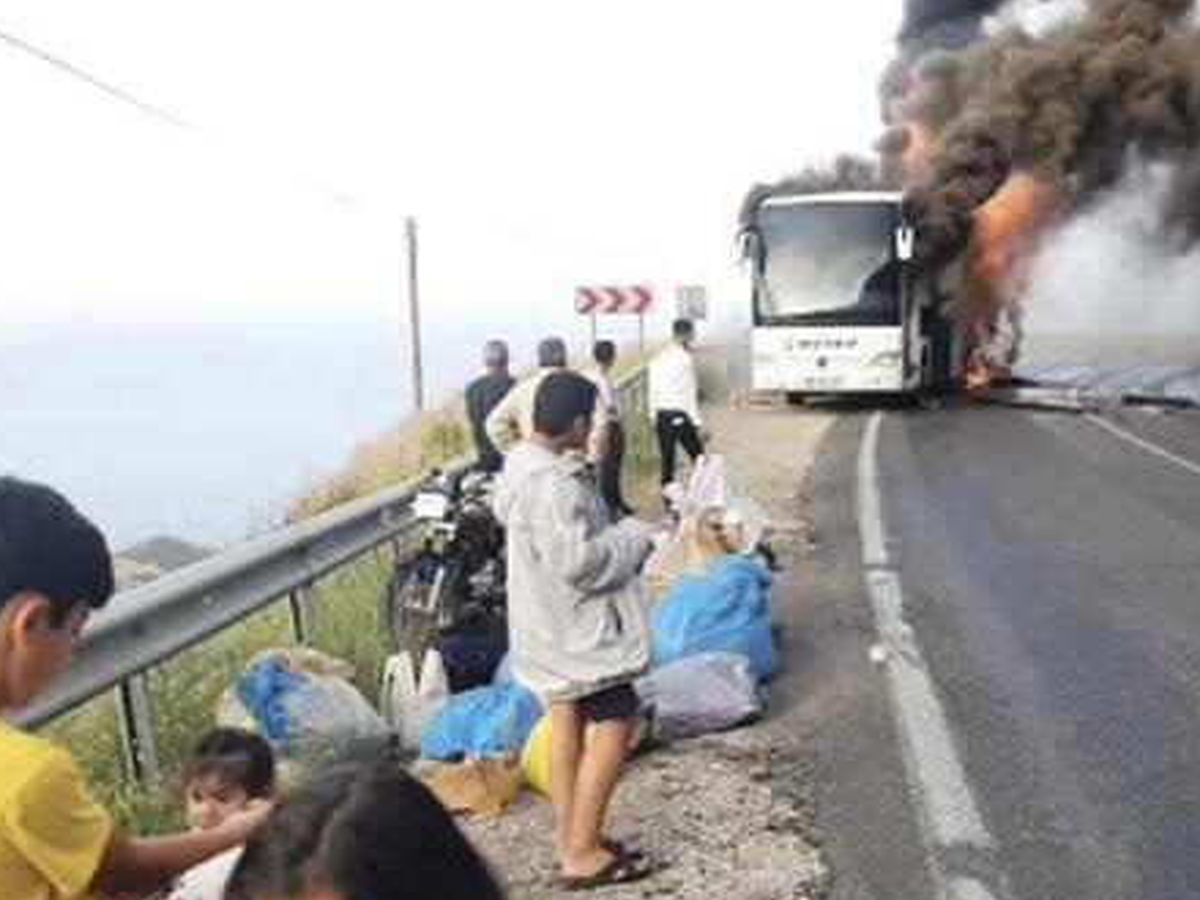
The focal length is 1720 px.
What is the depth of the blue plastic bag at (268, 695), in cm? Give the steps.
Edge pixels: (273, 657), (274, 742)
True span ≈ 30.2 cm
Span in the image = √((274 − 273)² + (742 − 657)²) = 85 px
Depth = focal length × true span ÷ span in the image = 1720 × 30.2 ÷ 85 = 611.1 cm
